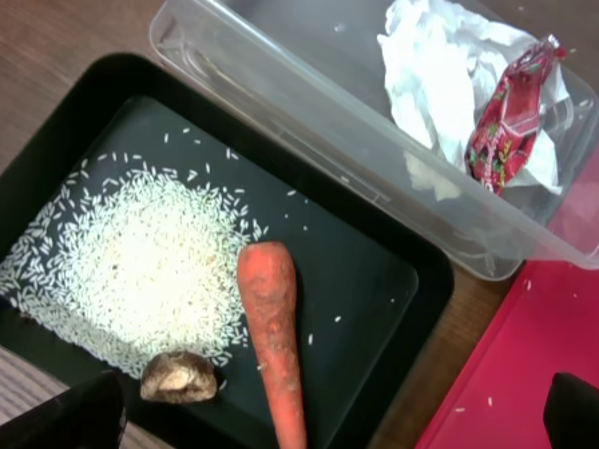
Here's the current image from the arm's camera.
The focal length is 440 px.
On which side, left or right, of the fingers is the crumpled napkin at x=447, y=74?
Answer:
Right
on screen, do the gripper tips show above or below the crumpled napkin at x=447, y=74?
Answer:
Below
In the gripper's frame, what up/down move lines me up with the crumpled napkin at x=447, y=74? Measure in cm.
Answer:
4.5 cm up
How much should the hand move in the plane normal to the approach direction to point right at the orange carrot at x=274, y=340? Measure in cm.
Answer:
4.0 cm to the left, then 10.3 cm down
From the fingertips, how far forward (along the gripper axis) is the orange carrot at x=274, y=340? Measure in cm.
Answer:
14.7 cm
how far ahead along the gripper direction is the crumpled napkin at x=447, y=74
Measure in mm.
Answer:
244 mm
